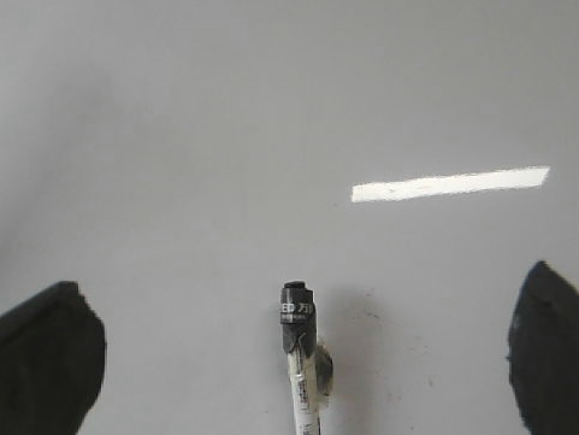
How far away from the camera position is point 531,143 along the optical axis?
1.218ft

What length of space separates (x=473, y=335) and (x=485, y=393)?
36 mm

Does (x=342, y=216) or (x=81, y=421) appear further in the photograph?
(x=342, y=216)

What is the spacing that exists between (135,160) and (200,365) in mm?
138

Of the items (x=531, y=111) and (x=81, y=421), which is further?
(x=531, y=111)

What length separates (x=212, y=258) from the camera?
383mm

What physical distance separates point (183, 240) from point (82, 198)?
0.236ft

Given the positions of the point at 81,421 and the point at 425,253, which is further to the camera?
the point at 425,253

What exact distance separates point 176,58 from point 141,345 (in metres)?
0.186

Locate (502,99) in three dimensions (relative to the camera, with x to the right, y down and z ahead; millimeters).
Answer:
(136, -76, 373)

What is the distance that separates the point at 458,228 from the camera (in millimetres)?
373

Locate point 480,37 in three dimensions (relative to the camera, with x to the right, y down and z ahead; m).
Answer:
(0.123, -0.115, 0.374)

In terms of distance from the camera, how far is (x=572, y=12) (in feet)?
1.214

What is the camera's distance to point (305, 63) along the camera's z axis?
38.2cm

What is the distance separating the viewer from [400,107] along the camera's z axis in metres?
0.377

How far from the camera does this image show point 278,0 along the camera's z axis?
38.3 cm

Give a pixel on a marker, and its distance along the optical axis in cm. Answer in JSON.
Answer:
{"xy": [303, 395], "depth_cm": 33.8}

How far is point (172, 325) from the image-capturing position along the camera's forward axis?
15.09 inches
